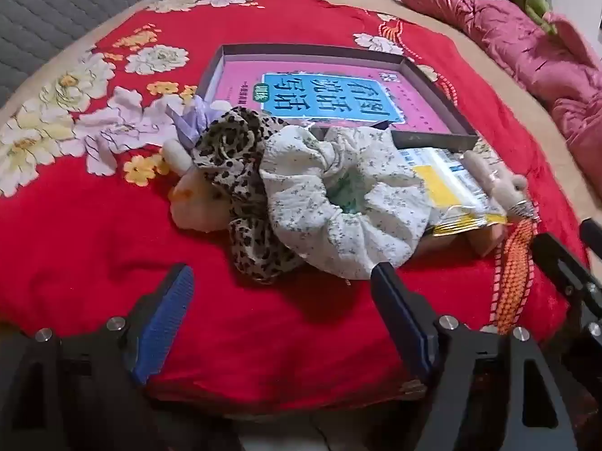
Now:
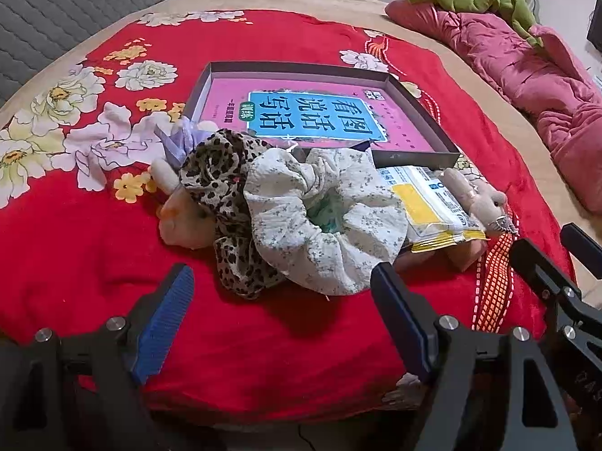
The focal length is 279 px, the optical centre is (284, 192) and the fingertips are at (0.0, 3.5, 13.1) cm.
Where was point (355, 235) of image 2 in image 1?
[377, 216]
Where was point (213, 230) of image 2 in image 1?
[228, 211]
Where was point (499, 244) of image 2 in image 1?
[519, 231]
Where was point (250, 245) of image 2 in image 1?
[266, 227]
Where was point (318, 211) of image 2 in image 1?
[338, 191]
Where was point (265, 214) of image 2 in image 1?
[282, 193]
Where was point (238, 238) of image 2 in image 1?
[254, 220]
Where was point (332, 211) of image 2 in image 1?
[352, 192]
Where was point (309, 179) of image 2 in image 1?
[329, 157]
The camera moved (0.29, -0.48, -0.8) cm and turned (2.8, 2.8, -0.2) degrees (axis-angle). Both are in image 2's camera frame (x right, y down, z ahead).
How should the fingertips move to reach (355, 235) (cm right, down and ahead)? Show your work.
In image 1: (377, 216)
Lens distortion: small
With the camera's turn undone = (377, 216) rotated by (-2.8, -2.8, 0.2) degrees = (362, 230)
Disparity in x = 362 − 355 = 7 px, too small to triangulate
Depth ≈ 15.9 cm
Right of the camera ≈ 4.2 cm
Down from the camera ≈ 2.6 cm
Offset = (right, down, depth) − fingertips = (4.2, 2.6, 15.9) − (0.0, 3.5, 13.1) = (4.2, -0.9, 2.8) cm
Is that point where the fingertips would close? no
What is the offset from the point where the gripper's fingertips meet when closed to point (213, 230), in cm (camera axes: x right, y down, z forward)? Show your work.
In image 1: (228, 211)
Lens distortion: small
With the camera's turn undone = (228, 211) rotated by (-2.8, -2.8, 0.2) degrees = (213, 225)
Disparity in y = 225 − 230 = -5 px, too small to triangulate
Depth ≈ 19.3 cm
Right of the camera = (x − centre x) × depth ÷ focal length = (213 − 284) × 19.3 ÷ 279 = -4.9 cm
Down from the camera = (y − centre y) × depth ÷ focal length = (230 − 192) × 19.3 ÷ 279 = 2.6 cm
Offset = (right, down, depth) − fingertips = (-4.9, 2.6, 19.3) − (0.0, 3.5, 13.1) = (-4.9, -0.9, 6.2) cm
Is that point where the fingertips would close? no
